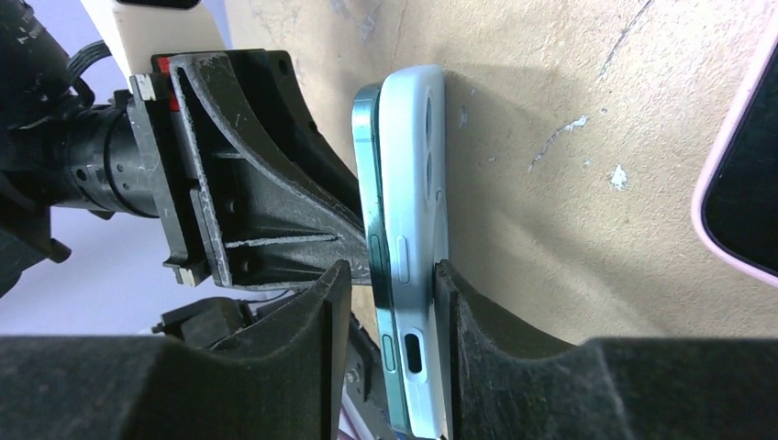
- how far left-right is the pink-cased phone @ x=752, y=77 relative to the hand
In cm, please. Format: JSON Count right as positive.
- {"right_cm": 7.4}
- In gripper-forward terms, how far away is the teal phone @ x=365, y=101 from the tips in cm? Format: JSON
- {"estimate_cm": 2.7}
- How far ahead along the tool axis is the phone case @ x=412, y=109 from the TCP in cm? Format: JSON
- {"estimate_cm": 2.1}
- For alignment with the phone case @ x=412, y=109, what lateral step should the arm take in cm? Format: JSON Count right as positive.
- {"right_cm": 0.6}
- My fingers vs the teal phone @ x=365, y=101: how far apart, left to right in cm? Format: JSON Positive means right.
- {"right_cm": -0.8}
